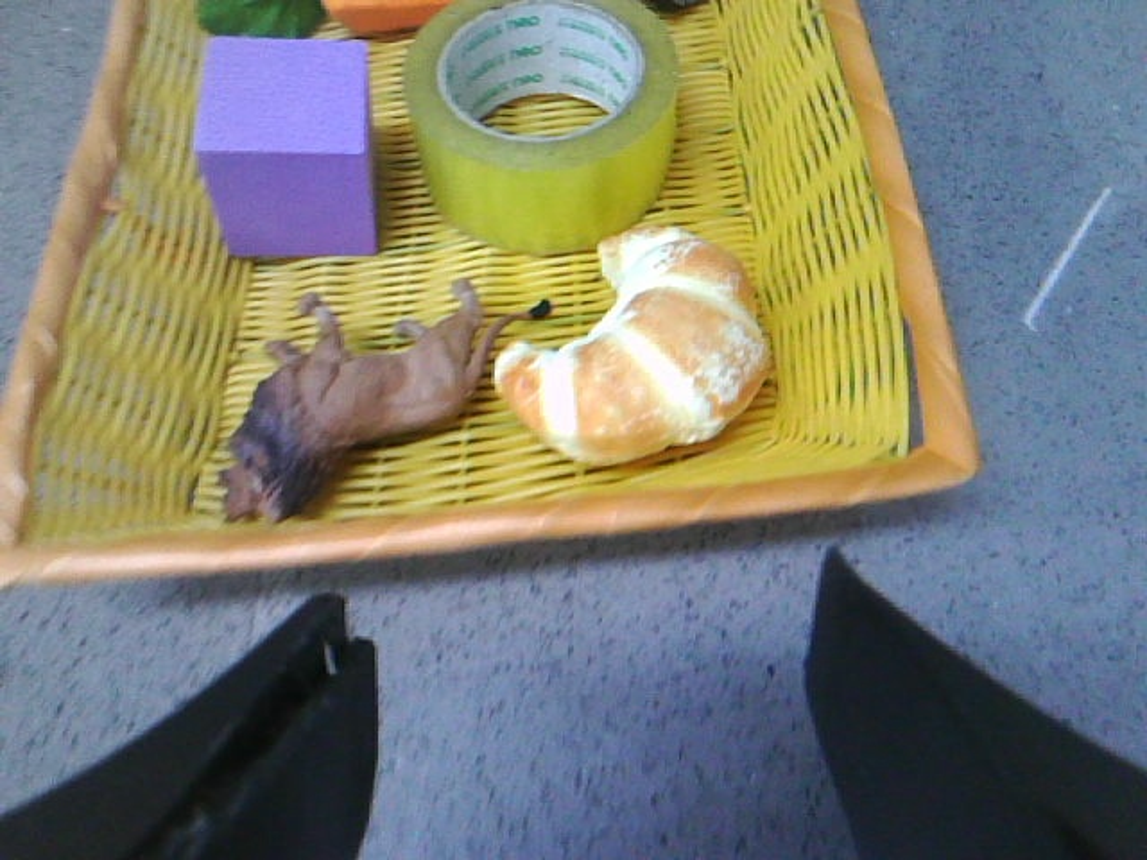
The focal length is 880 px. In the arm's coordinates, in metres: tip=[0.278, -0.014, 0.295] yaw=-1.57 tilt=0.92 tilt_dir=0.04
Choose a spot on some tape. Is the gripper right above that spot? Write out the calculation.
Tape: pixel (524, 192)
Going straight down, the gripper lands at: (622, 828)
Offset right in the image ~ -0.027 m
Offset up in the image ~ 0.214 m
Image right, in the arm's axes = (cos(yaw), sin(yaw)) = (cos(-1.57), sin(-1.57)) = (0.001, -1.000)
Image up, in the arm's axes = (-sin(yaw), cos(yaw)) = (1.000, 0.001)
Move = offset right * image right + offset up * image up = -0.027 * (0.001, -1.000) + 0.214 * (1.000, 0.001) = (0.214, 0.027) m
Goal = tip + move = (0.278, -0.014) + (0.214, 0.027) = (0.492, 0.013) m
Length of the move = sqrt(0.214**2 + 0.027**2) = 0.216 m
Lined up (within 0.02 m)? 0.216 >= 0.02, so no
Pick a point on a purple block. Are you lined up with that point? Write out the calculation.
Purple block: pixel (284, 103)
Going straight down, the gripper lands at: (622, 828)
Offset right in the image ~ -0.114 m
Offset up in the image ~ 0.237 m
Image right, in the arm's axes = (cos(yaw), sin(yaw)) = (cos(-1.57), sin(-1.57)) = (0.001, -1.000)
Image up, in the arm's axes = (-sin(yaw), cos(yaw)) = (1.000, 0.001)
Move = offset right * image right + offset up * image up = -0.114 * (0.001, -1.000) + 0.237 * (1.000, 0.001) = (0.237, 0.114) m
Goal = tip + move = (0.278, -0.014) + (0.237, 0.114) = (0.515, 0.100) m
Length of the move = sqrt(0.237**2 + 0.114**2) = 0.263 m
Lined up (within 0.02 m)? 0.263 >= 0.02, so no
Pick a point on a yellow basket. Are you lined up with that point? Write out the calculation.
Yellow basket: pixel (140, 359)
Going straight down, the gripper lands at: (622, 828)
Offset right in the image ~ -0.162 m
Offset up in the image ~ 0.147 m
Image right, in the arm's axes = (cos(yaw), sin(yaw)) = (cos(-1.57), sin(-1.57)) = (0.001, -1.000)
Image up, in the arm's axes = (-sin(yaw), cos(yaw)) = (1.000, 0.001)
Move = offset right * image right + offset up * image up = -0.162 * (0.001, -1.000) + 0.147 * (1.000, 0.001) = (0.147, 0.162) m
Goal = tip + move = (0.278, -0.014) + (0.147, 0.162) = (0.425, 0.148) m
Length of the move = sqrt(0.147**2 + 0.162**2) = 0.219 m
Lined up (within 0.02 m)? 0.219 >= 0.02, so no
